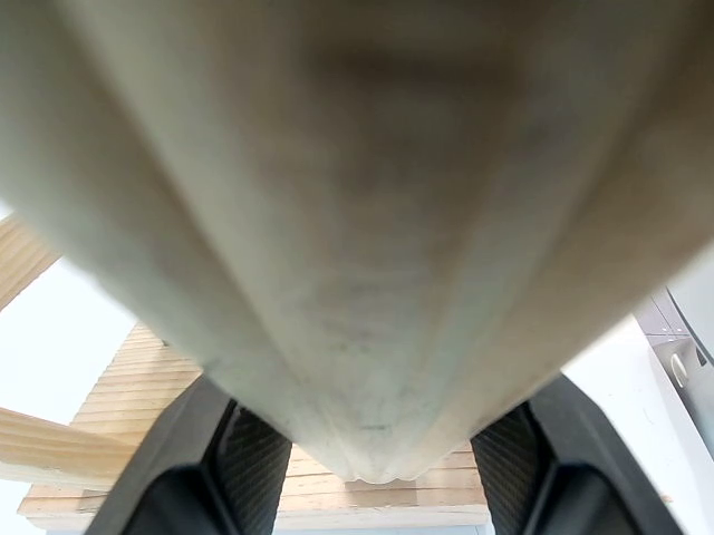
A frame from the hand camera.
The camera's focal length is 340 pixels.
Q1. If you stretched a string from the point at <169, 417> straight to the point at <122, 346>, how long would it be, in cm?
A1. 24.7 cm

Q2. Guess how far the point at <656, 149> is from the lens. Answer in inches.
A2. 1.5 in

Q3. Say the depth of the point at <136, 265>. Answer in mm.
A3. 44 mm

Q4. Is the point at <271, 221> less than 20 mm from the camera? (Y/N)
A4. N

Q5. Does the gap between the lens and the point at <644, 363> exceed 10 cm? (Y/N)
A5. Y

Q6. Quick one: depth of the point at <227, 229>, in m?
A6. 0.041 m

